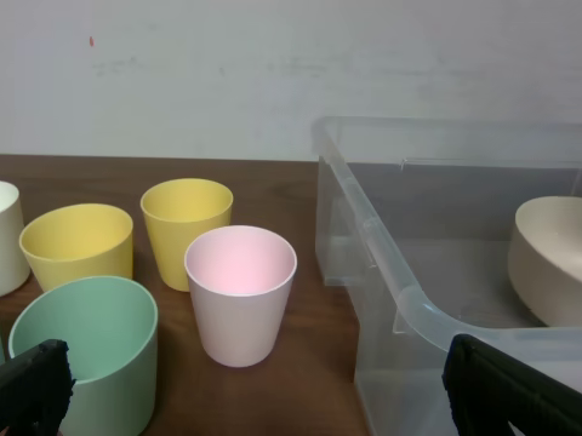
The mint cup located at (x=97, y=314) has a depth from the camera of 10.0 inches.
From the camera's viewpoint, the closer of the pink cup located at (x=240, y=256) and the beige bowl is the pink cup.
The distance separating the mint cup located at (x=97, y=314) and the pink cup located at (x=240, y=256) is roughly 4.3 inches.
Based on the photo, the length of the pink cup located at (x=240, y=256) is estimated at 3.9 inches.
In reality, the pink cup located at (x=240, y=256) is 2.5 inches wide.
